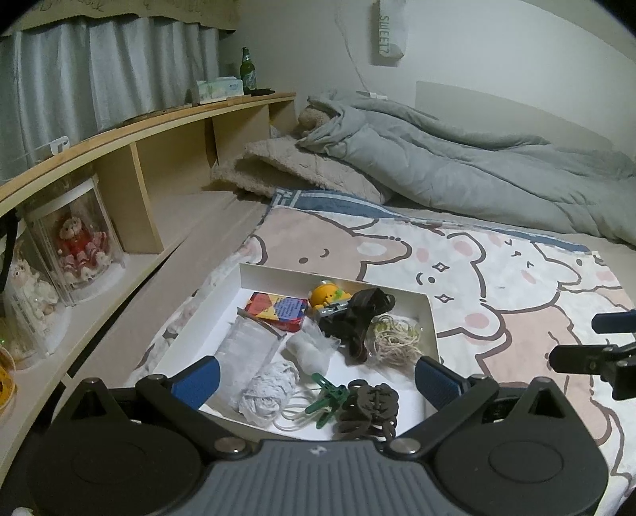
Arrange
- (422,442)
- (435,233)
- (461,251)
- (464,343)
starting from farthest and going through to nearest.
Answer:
(435,233) > (461,251) > (464,343) > (422,442)

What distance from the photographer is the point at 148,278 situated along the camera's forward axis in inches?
22.24

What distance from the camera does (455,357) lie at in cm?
39.5

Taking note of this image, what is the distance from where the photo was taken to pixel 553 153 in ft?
2.838

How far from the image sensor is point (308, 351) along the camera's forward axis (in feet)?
1.180

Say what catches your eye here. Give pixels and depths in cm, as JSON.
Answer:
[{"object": "green bottle", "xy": [247, 72], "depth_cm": 104.8}, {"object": "white open box", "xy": [427, 318], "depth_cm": 42.5}, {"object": "tissue box", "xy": [219, 89], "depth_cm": 83.4}, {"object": "grey duvet", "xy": [476, 167], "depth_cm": 82.3}, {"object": "green clip", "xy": [328, 400], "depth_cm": 30.6}, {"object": "red patterned card box", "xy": [279, 311], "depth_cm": 43.7}]

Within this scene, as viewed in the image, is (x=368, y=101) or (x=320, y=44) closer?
(x=368, y=101)

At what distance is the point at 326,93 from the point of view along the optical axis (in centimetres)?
95.6

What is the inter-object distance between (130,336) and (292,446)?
1.572 ft

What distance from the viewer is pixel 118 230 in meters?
0.560

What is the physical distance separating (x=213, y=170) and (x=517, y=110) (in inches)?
52.90

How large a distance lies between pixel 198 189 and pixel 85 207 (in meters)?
0.501

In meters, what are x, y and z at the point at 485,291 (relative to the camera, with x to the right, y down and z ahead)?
(0.331, 0.000, 0.521)

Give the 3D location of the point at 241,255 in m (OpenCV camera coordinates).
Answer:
(-0.147, -0.069, 0.559)

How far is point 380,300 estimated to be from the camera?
41.8cm

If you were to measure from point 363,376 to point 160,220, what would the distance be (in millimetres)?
673

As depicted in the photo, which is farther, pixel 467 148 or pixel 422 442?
pixel 467 148

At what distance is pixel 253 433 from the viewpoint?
0.840ft
